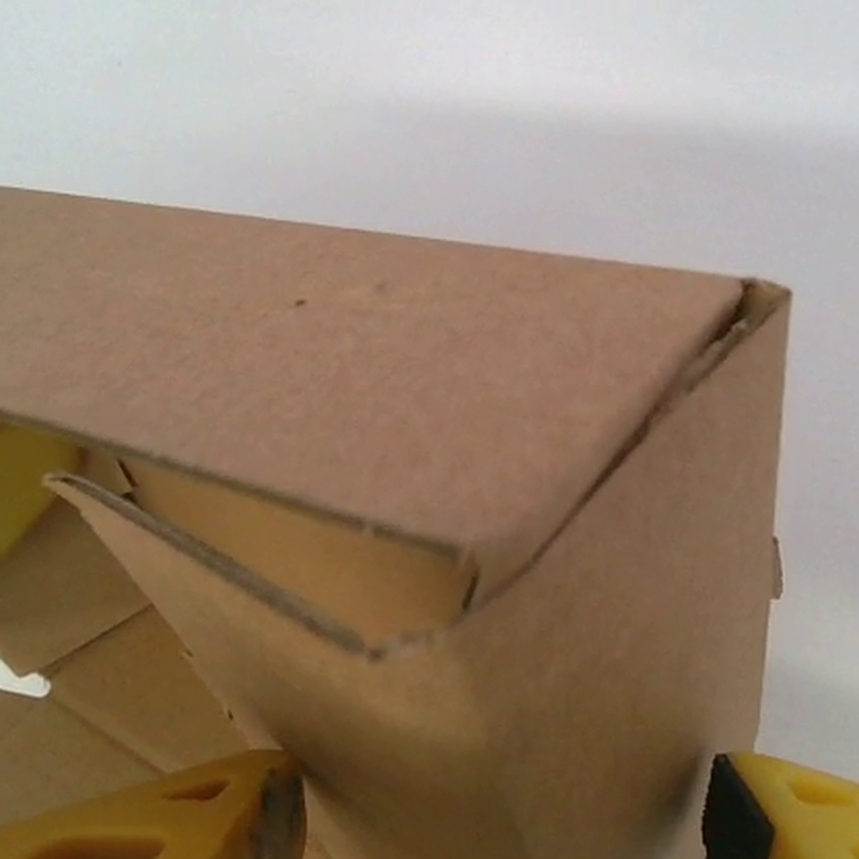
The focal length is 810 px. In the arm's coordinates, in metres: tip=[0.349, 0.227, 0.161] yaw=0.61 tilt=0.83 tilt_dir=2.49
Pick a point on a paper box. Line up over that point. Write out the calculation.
Paper box: at (439, 495)
Going straight down, the gripper lands at: (670, 778)
Error right in the image ~ 0.011 m, ignoring height (the point only appears left of the landing spot because of the viewpoint)
Error up in the image ~ 0.021 m
Image right, in the arm's axes = (cos(yaw), sin(yaw)) = (cos(0.61), sin(0.61)) = (0.820, 0.573)
Image up, in the arm's axes = (-sin(yaw), cos(yaw)) = (-0.573, 0.820)
Move = error right * image right + error up * image up = 0.011 * (0.820, 0.573) + 0.021 * (-0.573, 0.820) = (-0.003, 0.024) m
Goal = tip + move = (0.349, 0.227) + (-0.003, 0.024) = (0.346, 0.251) m
Length of the move = sqrt((-0.003)**2 + 0.024**2) = 0.024 m
Already lined up (within 0.02 m)? 0.024 >= 0.02, so no
